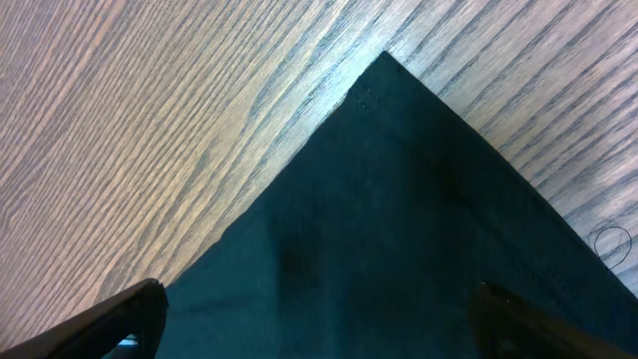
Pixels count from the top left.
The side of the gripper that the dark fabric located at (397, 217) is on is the right.
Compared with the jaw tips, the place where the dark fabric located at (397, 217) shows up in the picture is higher.
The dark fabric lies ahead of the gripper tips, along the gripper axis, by 4.8 centimeters.
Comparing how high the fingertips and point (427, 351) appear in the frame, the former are higher.
